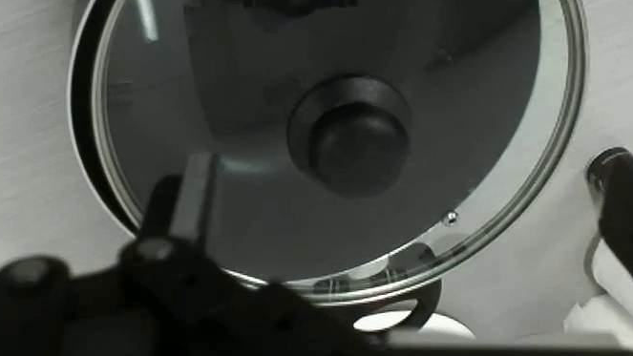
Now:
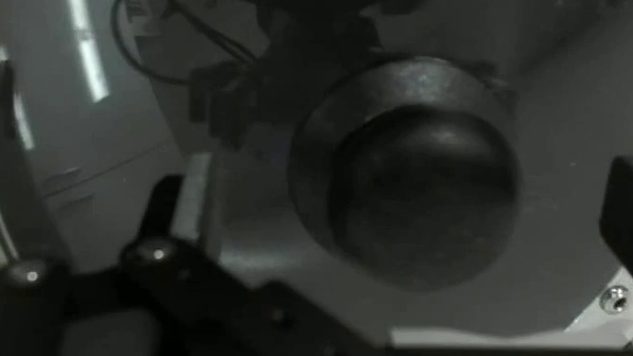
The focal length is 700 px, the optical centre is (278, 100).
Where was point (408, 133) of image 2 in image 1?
[356, 118]
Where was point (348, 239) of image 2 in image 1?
[319, 166]
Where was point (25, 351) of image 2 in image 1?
on the gripper
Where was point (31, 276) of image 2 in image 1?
on the gripper
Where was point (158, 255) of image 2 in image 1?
on the gripper
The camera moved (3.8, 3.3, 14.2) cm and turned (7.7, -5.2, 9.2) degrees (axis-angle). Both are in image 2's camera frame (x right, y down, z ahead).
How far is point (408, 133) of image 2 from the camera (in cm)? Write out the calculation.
In image 1: (356, 118)
Lens distortion: small
Without the rotation = (356, 118) rotated by (-7.7, 5.2, -9.2) degrees = (432, 195)
Parallax in y = 195 − 133 = 62 px
Pixels from centre = 195 − 100 = 95 px
Depth = (focal length × move down − pixels from centre × move ahead) / parallax = (700 × 3.3 − 95 × 14.2) / 62 = (2310 − 1349) / 62 = 961 / 62 = 15.5 cm
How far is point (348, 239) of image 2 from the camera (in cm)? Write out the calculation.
In image 1: (319, 166)
Lens distortion: small
Without the rotation = (319, 166) rotated by (-7.7, 5.2, -9.2) degrees = (403, 251)
Parallax in x = 403 − 348 = 55 px
Pixels from centre = 403 − 278 = 125 px
Depth = (focal length × move right − pixels from centre × move ahead) / parallax = (700 × 3.8 − 125 × 14.2) / 55 = (2660 − 1775) / 55 = 885 / 55 = 16.1 cm
